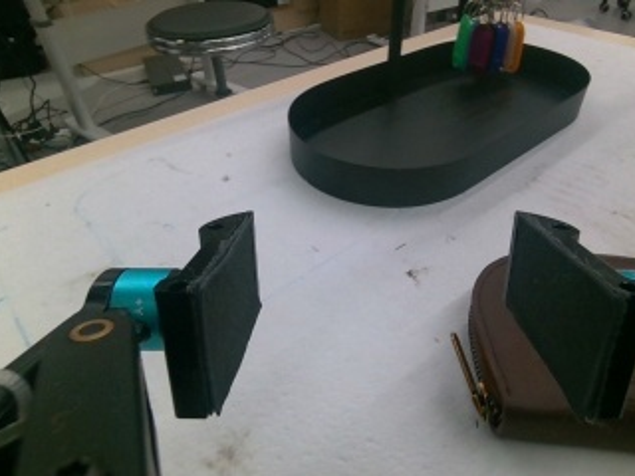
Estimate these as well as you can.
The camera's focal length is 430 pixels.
1. How far into the scene is the surface at (143, 54), counting from the camera, in centimeters? Number only.
216.1
2. distance camera the surface at (330, 145)
Measure in centimeters. Number only.
33.9
3. Which is farther away in this picture, the surface at (532, 352) or the surface at (634, 133)?
surface at (634, 133)
4. distance from the surface at (330, 145) to the surface at (634, 133), in centimeters? Number only.
25.3
